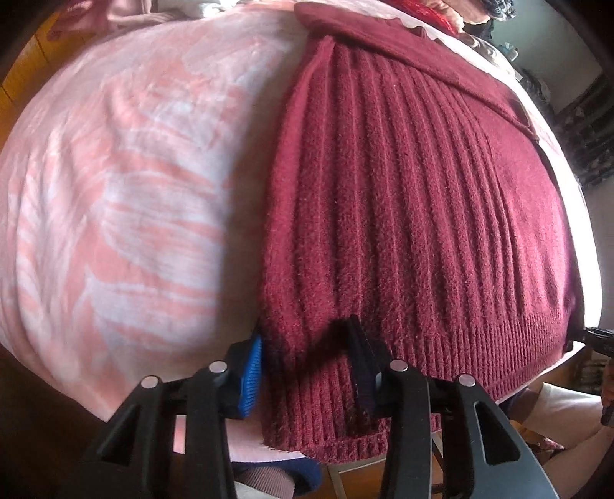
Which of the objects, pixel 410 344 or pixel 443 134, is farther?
pixel 443 134

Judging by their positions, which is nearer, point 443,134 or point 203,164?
point 203,164

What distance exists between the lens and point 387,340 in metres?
0.119

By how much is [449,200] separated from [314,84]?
0.144 meters

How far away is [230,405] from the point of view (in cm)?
6.3

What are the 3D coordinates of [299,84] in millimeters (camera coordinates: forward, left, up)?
(146, 5, 136)

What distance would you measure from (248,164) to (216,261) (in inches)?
2.61

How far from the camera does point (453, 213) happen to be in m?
0.154

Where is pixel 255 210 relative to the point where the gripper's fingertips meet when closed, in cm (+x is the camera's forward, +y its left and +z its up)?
(0.6, 3.0, 6.4)

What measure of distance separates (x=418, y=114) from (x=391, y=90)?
3.5 cm

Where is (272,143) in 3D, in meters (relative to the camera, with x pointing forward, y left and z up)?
(0.149, 0.023, 0.081)

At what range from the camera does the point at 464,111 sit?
199 mm

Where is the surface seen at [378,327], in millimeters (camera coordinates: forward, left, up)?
(122, -40, -36)

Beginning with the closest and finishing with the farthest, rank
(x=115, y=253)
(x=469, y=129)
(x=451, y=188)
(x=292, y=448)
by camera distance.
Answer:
(x=292, y=448)
(x=115, y=253)
(x=451, y=188)
(x=469, y=129)

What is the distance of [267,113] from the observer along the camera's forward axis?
0.154 metres

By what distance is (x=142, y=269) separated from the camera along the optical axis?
0.379 feet

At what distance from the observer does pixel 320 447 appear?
0.095m

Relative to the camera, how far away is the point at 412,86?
0.184m

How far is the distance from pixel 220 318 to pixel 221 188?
0.078 meters

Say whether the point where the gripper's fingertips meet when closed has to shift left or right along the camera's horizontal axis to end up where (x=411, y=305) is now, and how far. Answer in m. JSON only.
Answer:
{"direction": "right", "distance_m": 0.062}

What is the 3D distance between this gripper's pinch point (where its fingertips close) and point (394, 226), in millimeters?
79

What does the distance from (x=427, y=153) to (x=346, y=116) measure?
72 millimetres

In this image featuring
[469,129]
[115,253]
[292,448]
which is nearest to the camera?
[292,448]

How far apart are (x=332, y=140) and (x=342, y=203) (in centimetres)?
5.0

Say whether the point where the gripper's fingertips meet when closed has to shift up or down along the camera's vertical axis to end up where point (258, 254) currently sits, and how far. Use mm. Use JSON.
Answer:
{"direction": "up", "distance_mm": 38}

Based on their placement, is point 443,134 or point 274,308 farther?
point 443,134

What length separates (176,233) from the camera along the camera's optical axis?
12.4cm
